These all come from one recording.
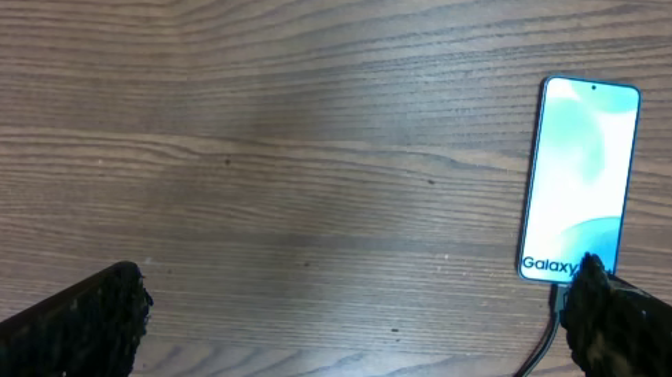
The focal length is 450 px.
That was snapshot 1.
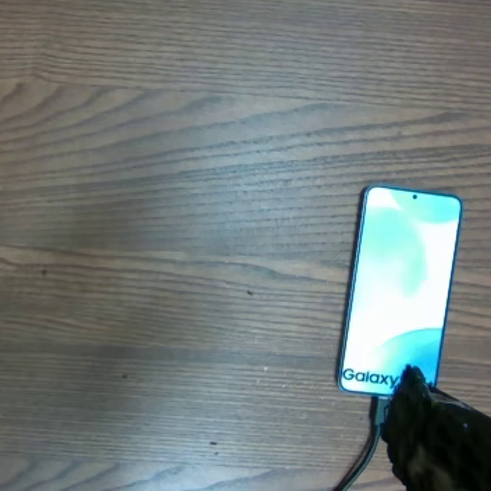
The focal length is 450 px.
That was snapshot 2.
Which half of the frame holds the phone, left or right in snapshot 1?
right
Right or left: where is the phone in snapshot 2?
right
